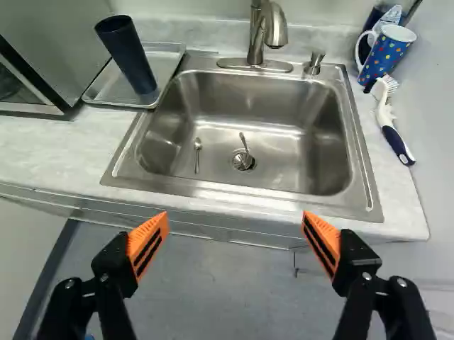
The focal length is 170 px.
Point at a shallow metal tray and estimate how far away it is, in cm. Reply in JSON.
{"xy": [111, 88], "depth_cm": 53.3}
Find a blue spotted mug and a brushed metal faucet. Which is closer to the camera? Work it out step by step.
Blue spotted mug: at (394, 39), depth ≈ 40.3 cm
Brushed metal faucet: at (268, 23), depth ≈ 33.1 cm
Compare the depths: 33.1 < 40.3
Closer: brushed metal faucet
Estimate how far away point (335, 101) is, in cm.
52.1
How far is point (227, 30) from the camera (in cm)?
56.9
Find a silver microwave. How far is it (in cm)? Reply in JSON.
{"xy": [52, 51], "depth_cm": 38.6}
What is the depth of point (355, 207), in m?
0.364
